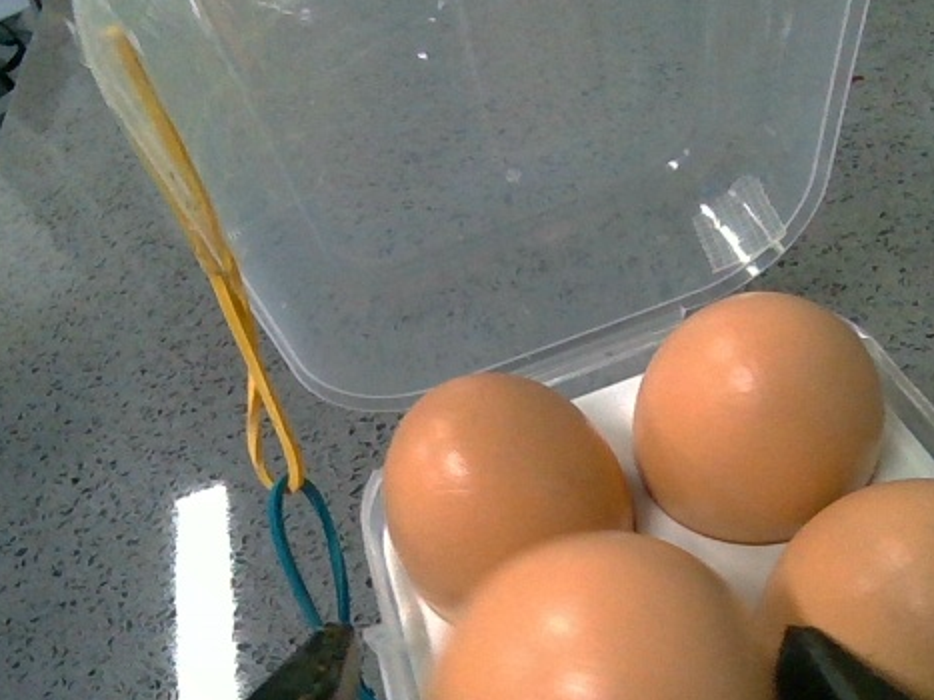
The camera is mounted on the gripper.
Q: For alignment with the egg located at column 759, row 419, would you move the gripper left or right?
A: right
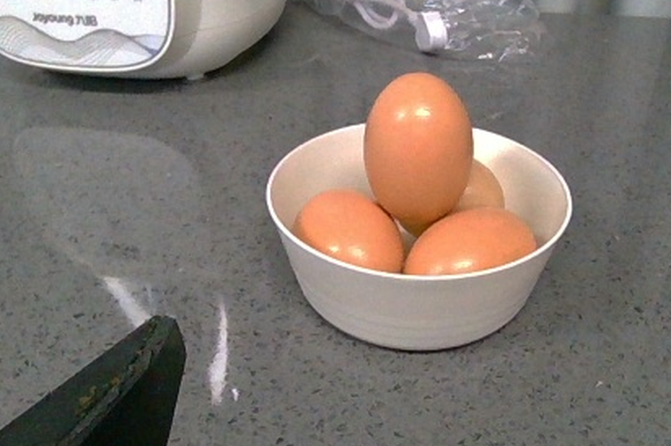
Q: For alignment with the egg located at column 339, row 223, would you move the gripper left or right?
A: left
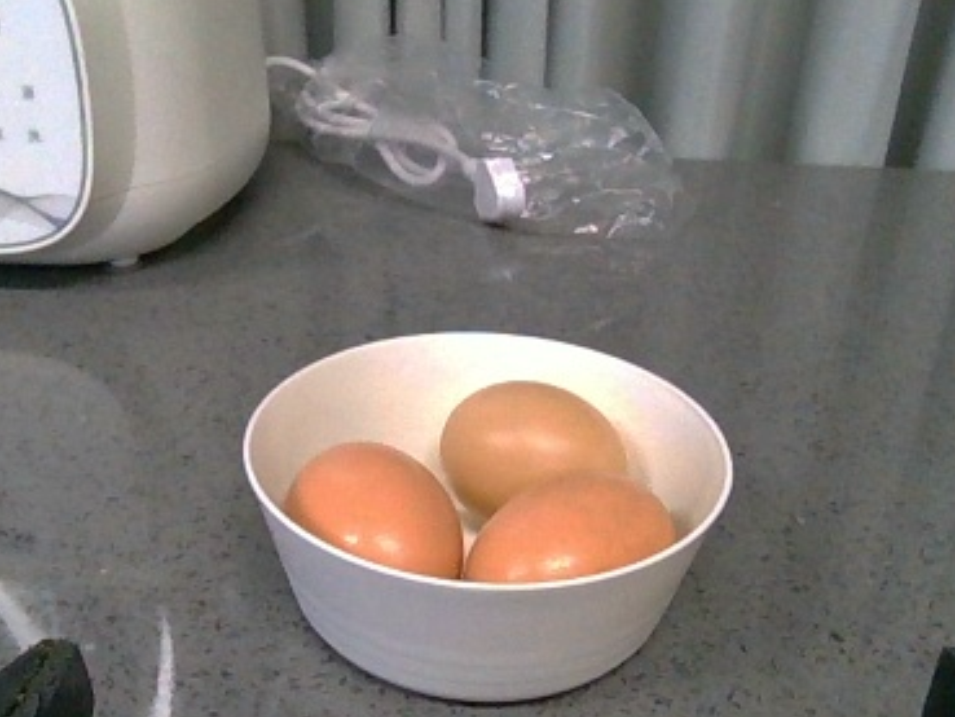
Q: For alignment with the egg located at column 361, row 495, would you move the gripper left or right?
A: left
